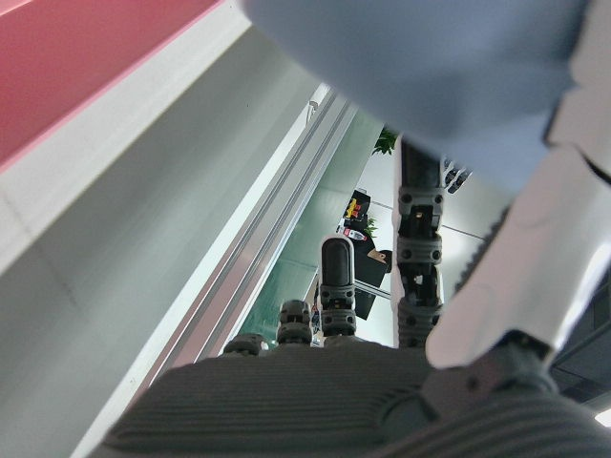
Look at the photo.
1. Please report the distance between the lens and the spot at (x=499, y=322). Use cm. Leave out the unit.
7.1
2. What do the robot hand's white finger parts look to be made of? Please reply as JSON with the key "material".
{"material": "plastic"}
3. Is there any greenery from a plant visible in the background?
Yes, some green leaves.
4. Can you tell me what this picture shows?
A tilted close-up view of a black and white robotic hand beside a blurry pale blue object, with pale surfaces, a red strip and some plants around it.
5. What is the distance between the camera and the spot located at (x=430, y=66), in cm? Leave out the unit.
9.8
